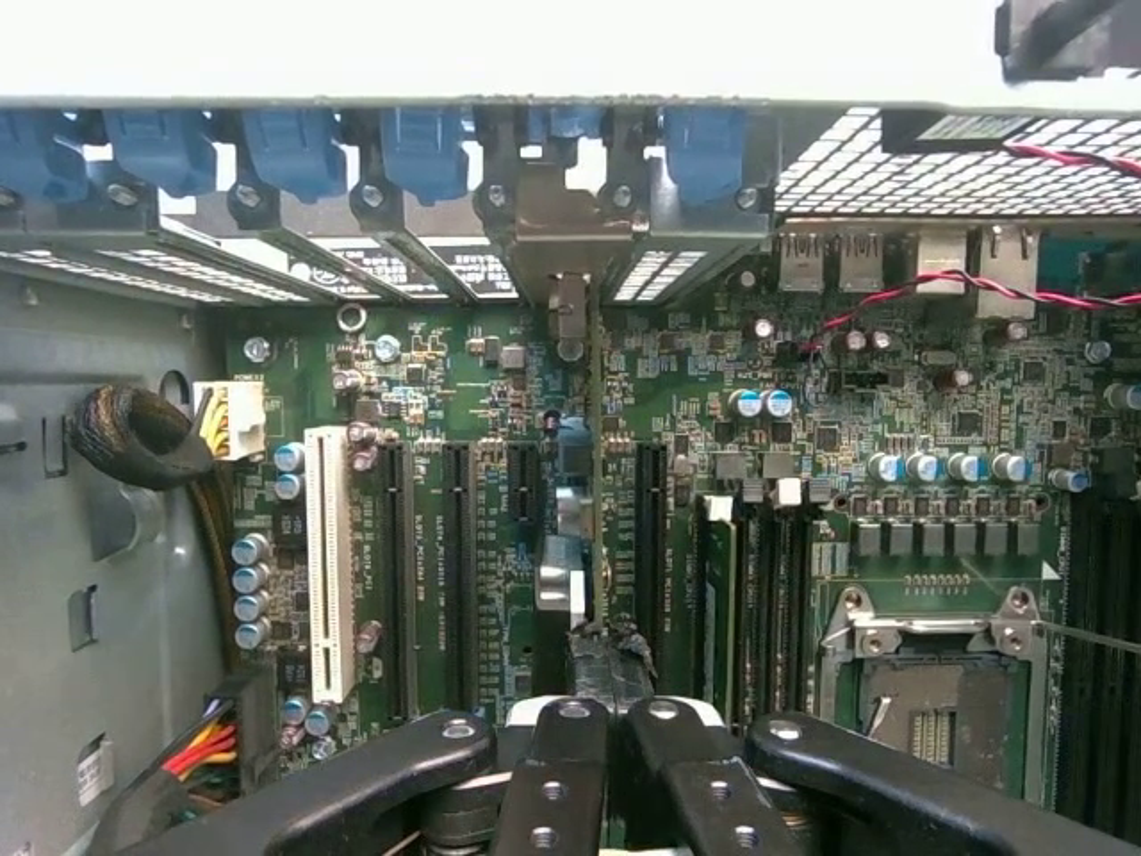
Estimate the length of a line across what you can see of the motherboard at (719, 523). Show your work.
Physical size ≈ 27.4 cm
Opposite edges: (235, 503), (1070, 538)
Size in the image = √((1070 − 235)² + (538 − 503)²) = 836 px
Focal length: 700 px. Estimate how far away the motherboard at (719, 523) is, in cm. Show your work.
Distance = focal length × physical size / size in the image = 700 × 27.4 / 836 = 22.9 cm
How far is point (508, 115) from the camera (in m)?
0.103
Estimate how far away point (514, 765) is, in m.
0.094
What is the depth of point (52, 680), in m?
0.159
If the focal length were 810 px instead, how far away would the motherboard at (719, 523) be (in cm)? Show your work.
Distance = focal length × physical size / size in the image = 810 × 27.4 / 836 = 26.5 cm
